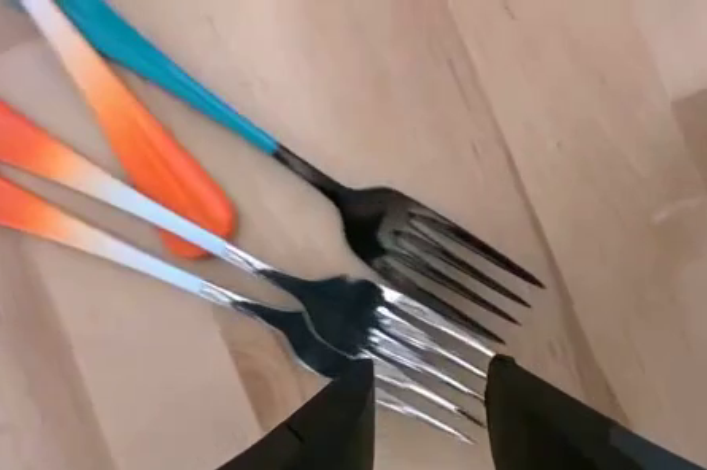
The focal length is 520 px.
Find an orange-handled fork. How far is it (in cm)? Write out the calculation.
Position in the image: (170, 177)
Endpoints: (46, 39), (221, 236)
Size in pixels = sqrt((221 - 46)^2 + (236 - 39)^2) = 264 px
Actual size: about 7.5 cm
Distance = focal length * actual size / size in pixels = 520 * 7.5 / 264 = 14.8 cm
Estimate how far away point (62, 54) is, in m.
0.141
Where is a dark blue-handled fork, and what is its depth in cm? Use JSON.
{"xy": [396, 227], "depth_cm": 13.9}
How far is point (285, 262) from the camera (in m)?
0.141
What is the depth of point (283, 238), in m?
0.141
